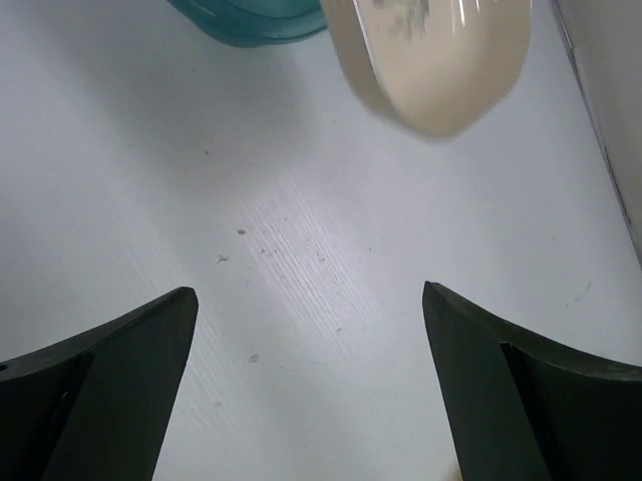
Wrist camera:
1. Need depth of the teal bin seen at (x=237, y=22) from the camera.
1: 0.253m
2: 0.170m
1
2. Does the end effector need a leftward or rightward shift to align with the teal bin?
1: left
2: right
1
